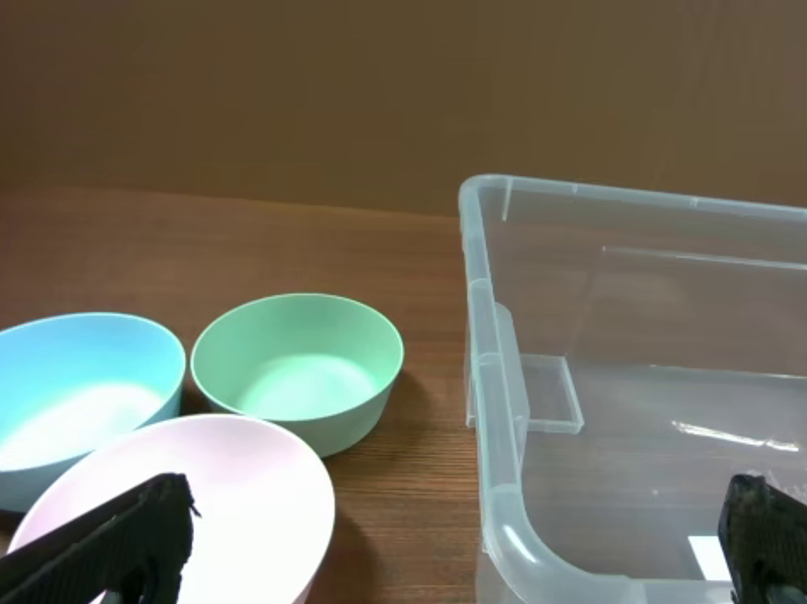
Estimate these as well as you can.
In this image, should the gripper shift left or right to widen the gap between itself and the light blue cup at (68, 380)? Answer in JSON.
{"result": "right"}
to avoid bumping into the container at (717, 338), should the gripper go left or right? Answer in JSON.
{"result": "left"}
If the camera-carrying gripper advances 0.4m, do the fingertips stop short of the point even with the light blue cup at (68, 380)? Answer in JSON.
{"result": false}
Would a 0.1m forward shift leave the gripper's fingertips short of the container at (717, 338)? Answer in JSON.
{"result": true}
